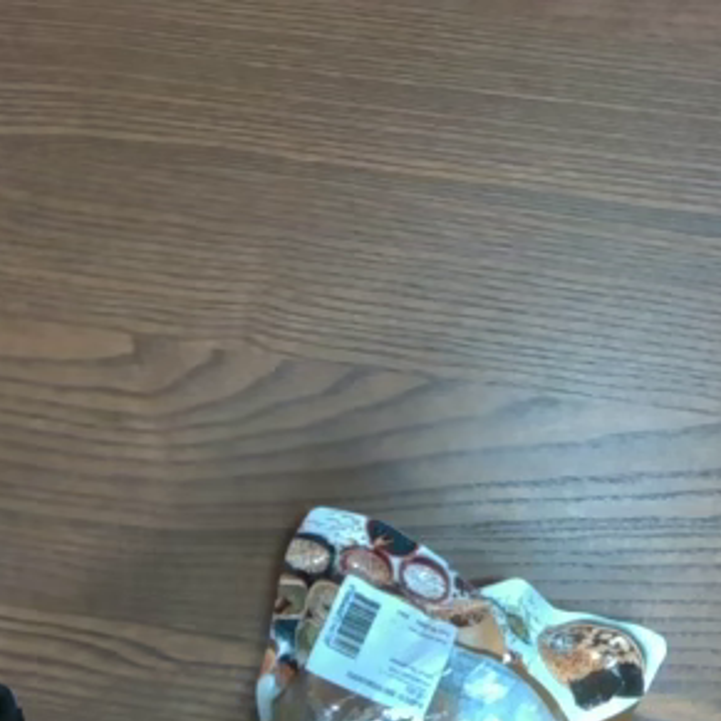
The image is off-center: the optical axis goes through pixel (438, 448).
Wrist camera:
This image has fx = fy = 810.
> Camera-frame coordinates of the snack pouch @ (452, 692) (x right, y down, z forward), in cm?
(0.5, 9.2, 30.3)
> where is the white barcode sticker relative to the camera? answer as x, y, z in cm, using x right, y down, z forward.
(-2.3, 7.7, 30.5)
